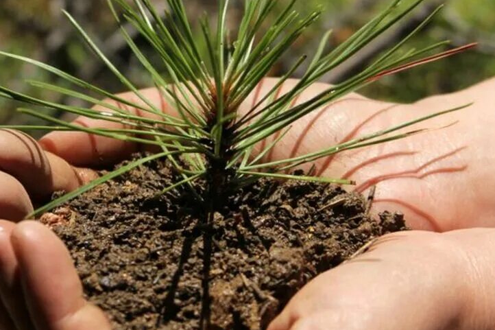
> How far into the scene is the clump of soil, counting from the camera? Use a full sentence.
The clump of soil has a depth from the camera of 0.309 m.
